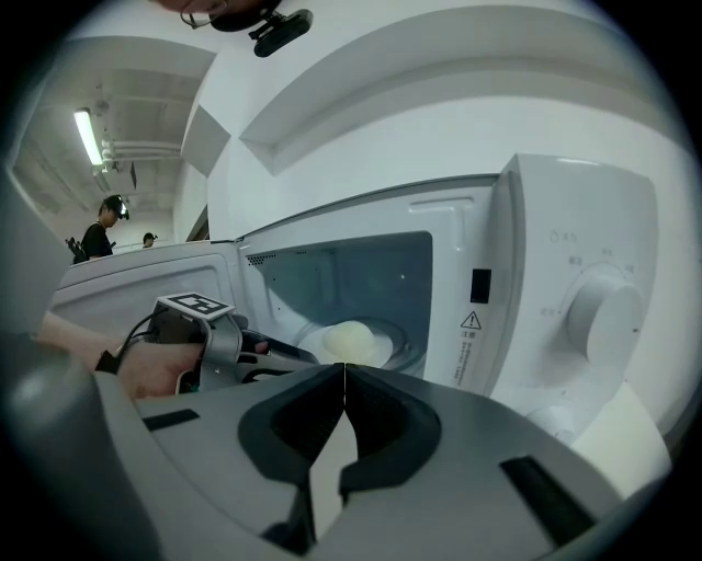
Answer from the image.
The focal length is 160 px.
From where this photo was taken, how far away is the warning-triangle label? [metres] Digits only.
Answer:
0.089
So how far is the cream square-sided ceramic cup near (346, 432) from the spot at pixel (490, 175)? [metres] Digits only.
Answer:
Not in this picture
